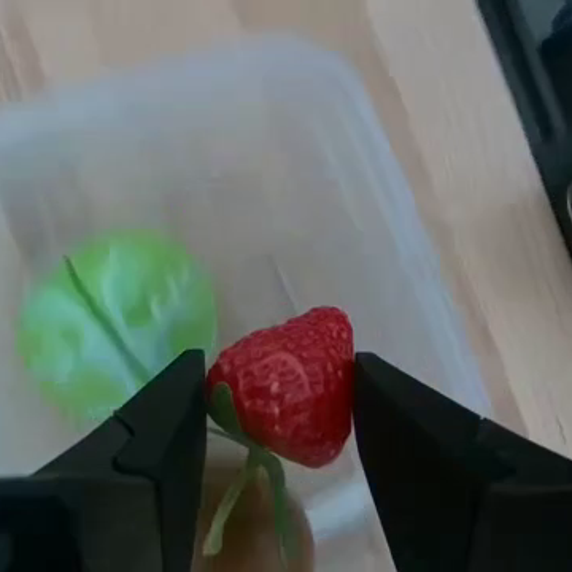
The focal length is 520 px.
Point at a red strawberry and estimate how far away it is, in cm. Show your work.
Location: (285, 367)
Endpoints: (277, 454), (281, 325)
Apparent size = sqrt((281 - 277)^2 + (454 - 325)^2) = 129 px
True size ≈ 2.4 cm
Depth = focal length * true size / apparent size = 520 * 2.4 / 129 = 9.7 cm
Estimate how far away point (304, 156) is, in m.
0.18
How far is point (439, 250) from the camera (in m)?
0.19
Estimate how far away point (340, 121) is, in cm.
18.2
